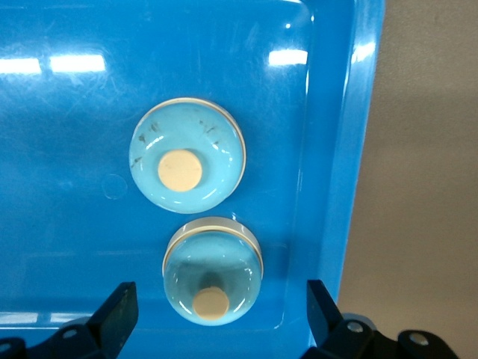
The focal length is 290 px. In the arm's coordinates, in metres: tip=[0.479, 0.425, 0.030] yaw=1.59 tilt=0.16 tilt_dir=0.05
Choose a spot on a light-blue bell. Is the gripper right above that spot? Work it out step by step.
Light-blue bell: at (213, 273)
Spot straight below the gripper: (221, 286)
Offset right in the image ≈ -0.004 m
Offset up in the image ≈ 0.012 m
Image right, in the arm's axes = (cos(yaw), sin(yaw)) = (cos(1.59), sin(1.59)) = (-0.019, 1.000)
Image up, in the arm's axes = (-sin(yaw), cos(yaw)) = (-1.000, -0.019)
Move = offset right × image right + offset up × image up = -0.004 × (-0.019, 1.000) + 0.012 × (-1.000, -0.019) = (-0.012, -0.004) m
New position = tip + move = (0.479, 0.425) + (-0.012, -0.004) = (0.467, 0.421) m
Length of the move = √((-0.012)² + (-0.004)²) = 0.013 m
Lined up (within 0.02 m)? 0.013 < 0.02, so yes
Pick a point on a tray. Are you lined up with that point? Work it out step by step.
Tray: at (358, 112)
Spot straight below the gripper: (221, 286)
Offset right in the image ≈ 0.069 m
Offset up in the image ≈ 0.095 m
Image right, in the arm's axes = (cos(yaw), sin(yaw)) = (cos(1.59), sin(1.59)) = (-0.019, 1.000)
Image up, in the arm's axes = (-sin(yaw), cos(yaw)) = (-1.000, -0.019)
Move = offset right × image right + offset up × image up = 0.069 × (-0.019, 1.000) + 0.095 × (-1.000, -0.019) = (-0.096, 0.067) m
New position = tip + move = (0.479, 0.425) + (-0.096, 0.067) = (0.383, 0.492) m
Length of the move = √((-0.096)² + 0.067²) = 0.117 m
Lined up (within 0.02 m)? 0.117 ≥ 0.02, so no
